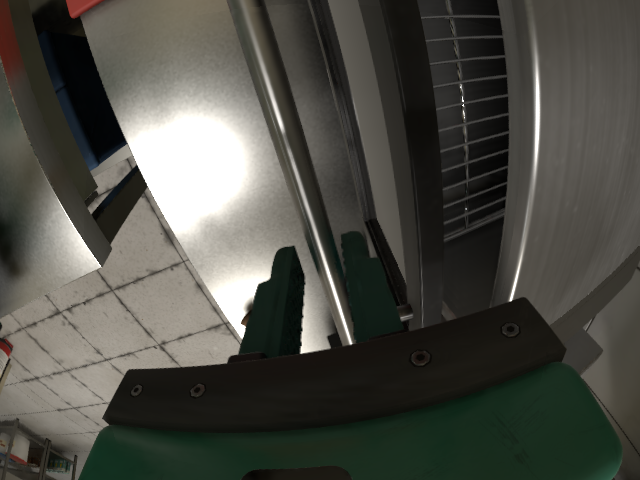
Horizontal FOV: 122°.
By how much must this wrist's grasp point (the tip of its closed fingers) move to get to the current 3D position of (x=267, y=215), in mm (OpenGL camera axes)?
(-66, 39, -215)

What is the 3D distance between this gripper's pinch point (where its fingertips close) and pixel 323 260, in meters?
0.022

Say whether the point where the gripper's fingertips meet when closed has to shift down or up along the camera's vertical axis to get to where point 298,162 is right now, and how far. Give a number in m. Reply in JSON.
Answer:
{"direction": "up", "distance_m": 0.036}

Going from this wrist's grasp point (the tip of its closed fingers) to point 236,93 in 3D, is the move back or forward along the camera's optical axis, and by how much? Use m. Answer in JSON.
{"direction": "forward", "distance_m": 0.132}

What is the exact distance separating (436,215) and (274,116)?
6.9 centimetres

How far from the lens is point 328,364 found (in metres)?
0.060

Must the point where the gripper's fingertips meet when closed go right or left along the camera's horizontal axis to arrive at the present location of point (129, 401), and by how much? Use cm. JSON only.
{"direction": "left", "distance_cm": 5.1}

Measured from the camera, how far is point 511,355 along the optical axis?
0.047 metres

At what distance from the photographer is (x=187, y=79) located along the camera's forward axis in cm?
26.1

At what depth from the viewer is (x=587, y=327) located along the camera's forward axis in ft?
1.381

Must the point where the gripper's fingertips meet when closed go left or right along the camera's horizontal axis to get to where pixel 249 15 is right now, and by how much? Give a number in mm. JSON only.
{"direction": "left", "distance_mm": 23}

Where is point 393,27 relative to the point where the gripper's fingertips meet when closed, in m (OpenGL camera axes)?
(0.020, 0.069, 0.083)

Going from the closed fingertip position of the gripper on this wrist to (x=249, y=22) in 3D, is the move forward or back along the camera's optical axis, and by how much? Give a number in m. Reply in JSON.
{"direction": "back", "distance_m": 0.077}

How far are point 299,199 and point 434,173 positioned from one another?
51 millimetres

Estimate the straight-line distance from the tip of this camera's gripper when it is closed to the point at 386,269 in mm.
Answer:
140

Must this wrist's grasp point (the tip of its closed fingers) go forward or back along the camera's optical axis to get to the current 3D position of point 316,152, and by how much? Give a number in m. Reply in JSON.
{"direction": "forward", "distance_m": 0.189}

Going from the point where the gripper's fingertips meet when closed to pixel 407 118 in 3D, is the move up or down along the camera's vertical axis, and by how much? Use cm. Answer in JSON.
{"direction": "up", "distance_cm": 4.6}

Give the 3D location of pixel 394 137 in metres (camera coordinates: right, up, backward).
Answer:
(0.028, 0.038, -0.105)

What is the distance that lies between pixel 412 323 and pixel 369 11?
161 millimetres

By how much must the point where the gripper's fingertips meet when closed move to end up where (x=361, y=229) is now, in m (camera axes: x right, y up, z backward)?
(0.056, 0.023, -0.262)
